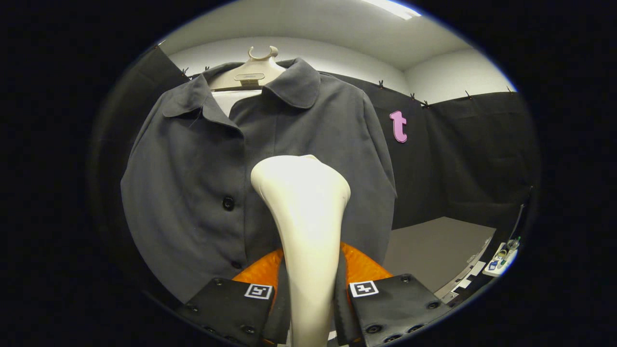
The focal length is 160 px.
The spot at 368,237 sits 0.20 m from the camera.
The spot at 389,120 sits 1.01 m from the camera.
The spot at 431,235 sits 0.38 m from the camera.
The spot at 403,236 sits 0.40 m from the camera.
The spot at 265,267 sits 0.09 m from the camera.
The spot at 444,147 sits 1.01 m from the camera.
